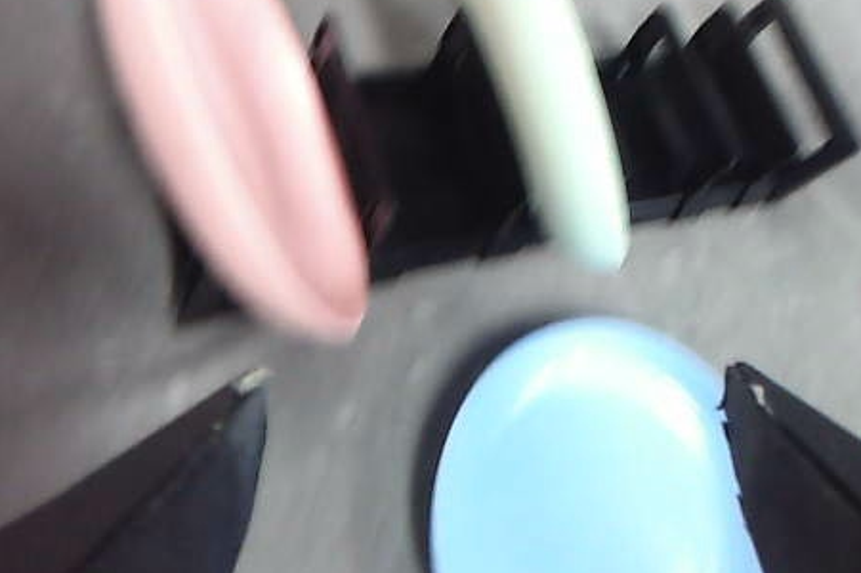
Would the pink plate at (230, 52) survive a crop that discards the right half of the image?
Yes.
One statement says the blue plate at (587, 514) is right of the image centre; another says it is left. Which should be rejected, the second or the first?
The second.
